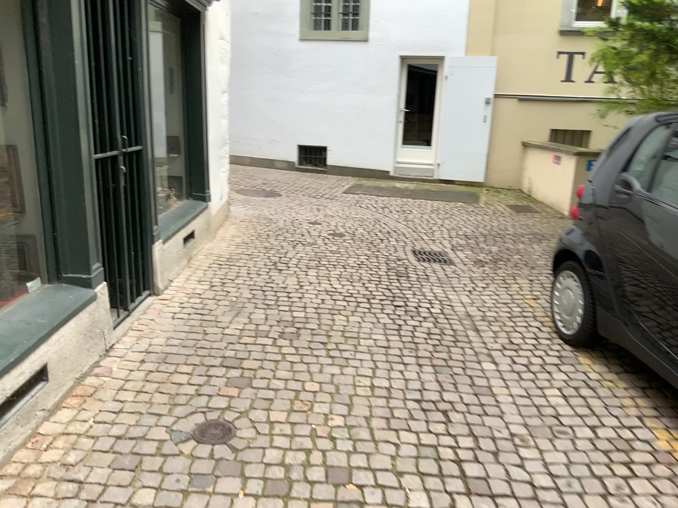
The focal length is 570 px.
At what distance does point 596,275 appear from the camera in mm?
3523

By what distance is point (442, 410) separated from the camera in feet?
9.67

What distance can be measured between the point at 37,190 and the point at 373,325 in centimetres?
231

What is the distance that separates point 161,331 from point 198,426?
1.16 m

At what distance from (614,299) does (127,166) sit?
3074 millimetres

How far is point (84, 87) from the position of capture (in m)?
2.84

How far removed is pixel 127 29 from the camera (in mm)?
3232

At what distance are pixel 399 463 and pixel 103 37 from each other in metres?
2.66

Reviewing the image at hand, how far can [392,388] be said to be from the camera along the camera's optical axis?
3125 millimetres

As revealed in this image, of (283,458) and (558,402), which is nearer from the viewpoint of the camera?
(283,458)

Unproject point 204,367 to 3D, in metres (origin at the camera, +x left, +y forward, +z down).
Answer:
(0.73, 3.18, 0.64)

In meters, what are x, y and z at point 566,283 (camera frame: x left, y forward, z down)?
(-1.55, 3.76, 0.19)

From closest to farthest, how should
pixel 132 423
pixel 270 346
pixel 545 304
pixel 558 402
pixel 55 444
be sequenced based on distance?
pixel 55 444, pixel 132 423, pixel 558 402, pixel 270 346, pixel 545 304

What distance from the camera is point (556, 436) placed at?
276 cm

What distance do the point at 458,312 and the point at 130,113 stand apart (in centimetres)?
278

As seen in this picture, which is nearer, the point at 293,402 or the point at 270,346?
the point at 293,402

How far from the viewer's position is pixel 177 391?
2.89 metres

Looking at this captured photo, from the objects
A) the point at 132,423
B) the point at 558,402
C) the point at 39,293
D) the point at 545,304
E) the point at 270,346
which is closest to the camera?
the point at 132,423

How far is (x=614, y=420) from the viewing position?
9.59ft

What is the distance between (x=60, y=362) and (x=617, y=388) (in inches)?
117

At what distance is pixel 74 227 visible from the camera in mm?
2934

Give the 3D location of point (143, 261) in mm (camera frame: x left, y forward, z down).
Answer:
(1283, 3811, 52)

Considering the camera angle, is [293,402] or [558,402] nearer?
[293,402]
